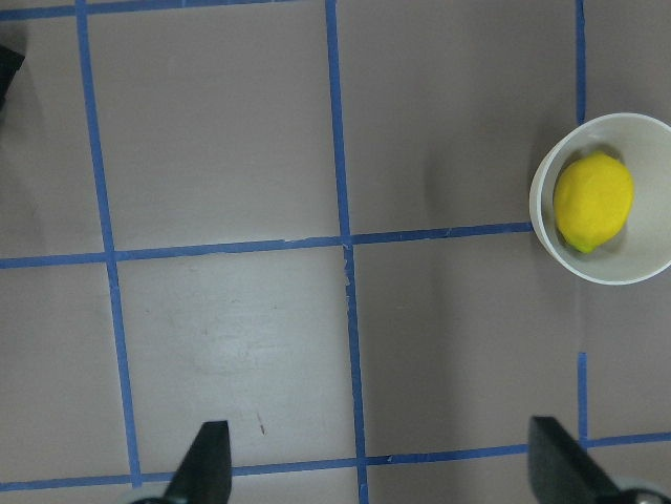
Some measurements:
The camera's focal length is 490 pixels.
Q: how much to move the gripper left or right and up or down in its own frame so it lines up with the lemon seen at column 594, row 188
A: right by 0.217 metres, up by 0.084 metres
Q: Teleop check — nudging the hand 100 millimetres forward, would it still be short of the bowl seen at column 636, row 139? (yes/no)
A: yes
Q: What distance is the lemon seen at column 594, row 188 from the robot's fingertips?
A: 0.372 metres
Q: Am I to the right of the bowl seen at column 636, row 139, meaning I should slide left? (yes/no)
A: no
